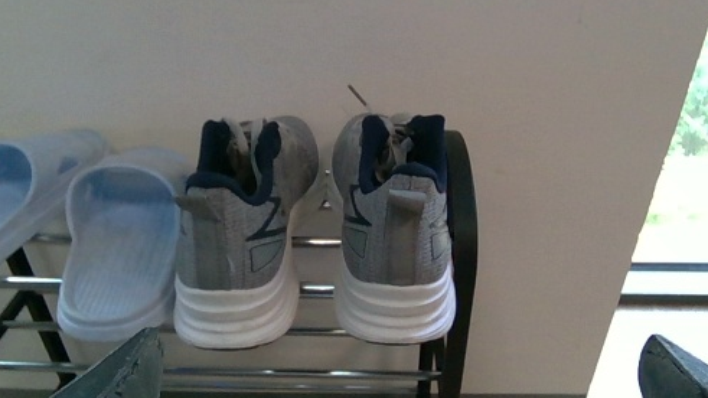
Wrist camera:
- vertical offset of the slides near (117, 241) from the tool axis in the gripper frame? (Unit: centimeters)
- The gripper's vertical error to the slides near (117, 241), expressed in its own frame, is 16.3 centimeters down.
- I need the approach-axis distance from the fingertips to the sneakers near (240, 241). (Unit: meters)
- 0.203 meters along the approach axis.
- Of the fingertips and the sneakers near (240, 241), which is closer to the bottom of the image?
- The fingertips are closer to the bottom edge than the sneakers near (240, 241).
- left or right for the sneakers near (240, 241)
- left
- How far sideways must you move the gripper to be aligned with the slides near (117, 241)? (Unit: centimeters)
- Estimate: 19.0 centimeters to the left.
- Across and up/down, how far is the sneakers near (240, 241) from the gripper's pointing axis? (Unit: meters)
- It's 0.074 meters to the left and 0.105 meters down in the gripper's frame.
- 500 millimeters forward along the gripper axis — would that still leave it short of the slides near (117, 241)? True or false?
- False
